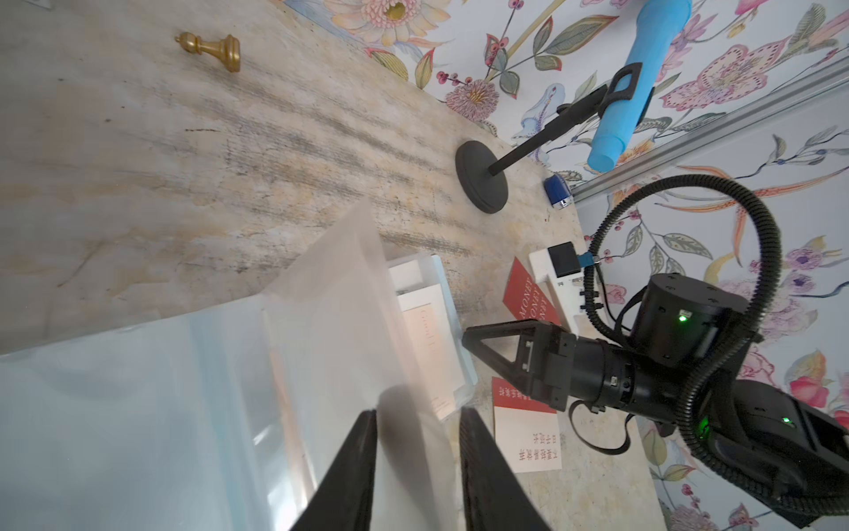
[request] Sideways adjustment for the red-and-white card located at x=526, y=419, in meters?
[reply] 0.134 meters right
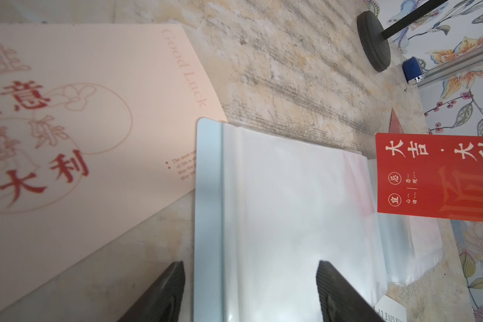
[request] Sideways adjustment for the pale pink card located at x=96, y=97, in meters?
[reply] 0.073 meters left
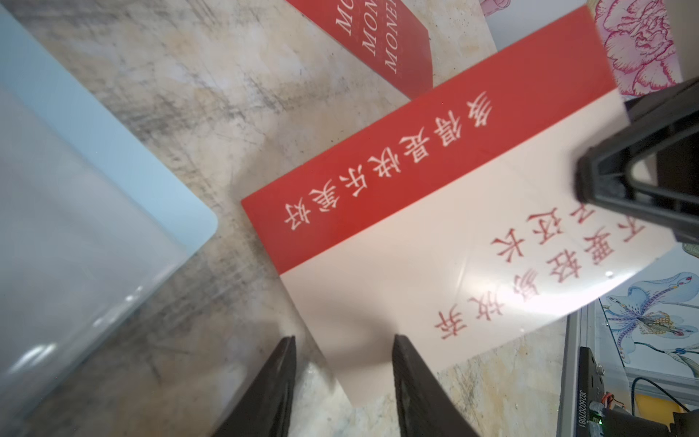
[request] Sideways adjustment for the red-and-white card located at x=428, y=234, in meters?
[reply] 0.029 meters right
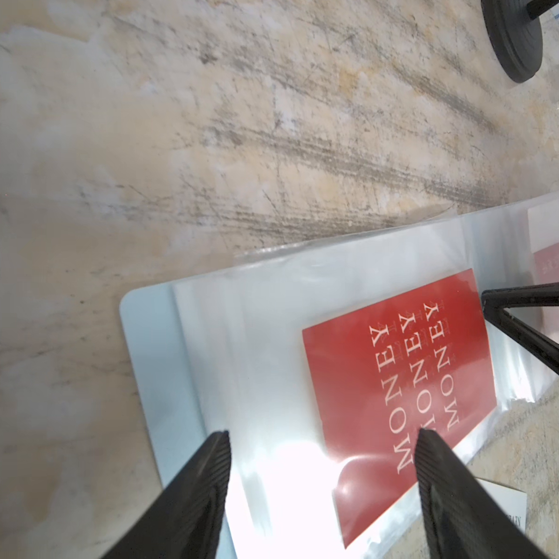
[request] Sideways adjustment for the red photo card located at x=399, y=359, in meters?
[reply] 0.037 meters right
